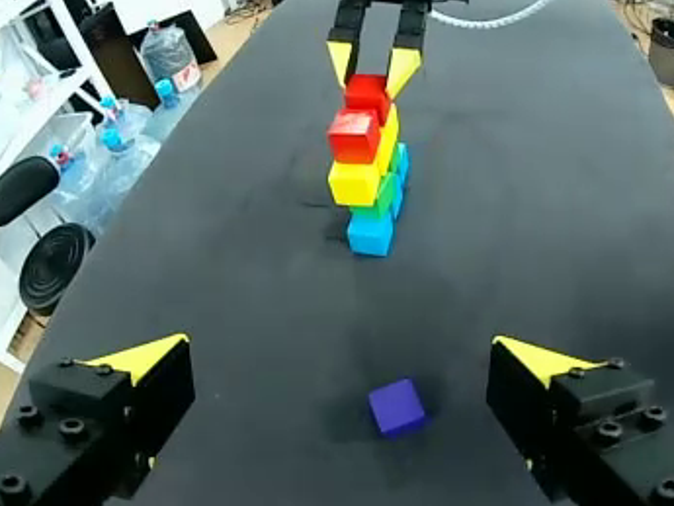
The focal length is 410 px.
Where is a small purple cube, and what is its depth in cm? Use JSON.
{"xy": [393, 403], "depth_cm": 24.1}
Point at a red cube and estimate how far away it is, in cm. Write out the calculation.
Pixel: (354, 129)
Endpoints: (354, 110), (354, 163)
Span in pixels = 163 - 110 = 53 px
Physical span: about 3.9 cm
Distance = focal length * physical span / span in pixels = 410 * 3.9 / 53 = 30.2 cm
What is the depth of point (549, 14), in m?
0.60
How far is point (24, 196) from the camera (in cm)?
97.3
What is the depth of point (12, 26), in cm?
137.7
